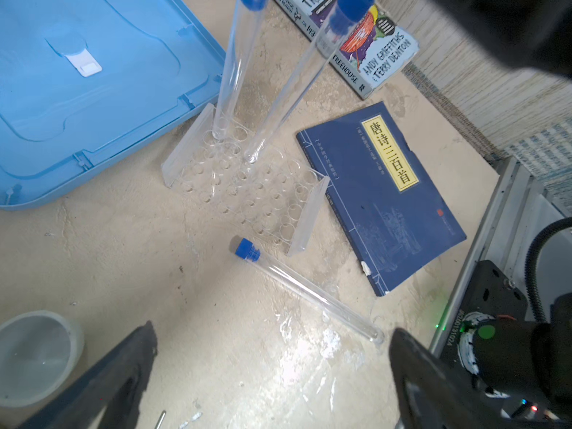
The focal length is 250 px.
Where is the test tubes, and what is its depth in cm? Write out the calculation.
Position in the image: (314, 294)
Edge pixels: (238, 245), (383, 341)
Size in the image = sqrt((383 - 238)**2 + (341 - 245)**2) = 174 px
Real size ~ 16.7 cm
Depth = focal length * real size / size in the image = 250 * 16.7 / 174 = 24.0 cm
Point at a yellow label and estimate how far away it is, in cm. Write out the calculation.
Position in the image: (390, 156)
Edge pixels: (370, 118), (410, 187)
Size in the image = sqrt((410 - 370)**2 + (187 - 118)**2) = 80 px
Real size ~ 9.2 cm
Depth = focal length * real size / size in the image = 250 * 9.2 / 80 = 28.8 cm
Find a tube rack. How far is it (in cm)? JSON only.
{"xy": [250, 192], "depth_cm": 24.6}
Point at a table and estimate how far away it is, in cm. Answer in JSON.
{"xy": [162, 294], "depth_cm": 19.8}
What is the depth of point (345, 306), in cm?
23.8
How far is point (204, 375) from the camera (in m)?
0.190
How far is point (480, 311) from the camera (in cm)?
27.2
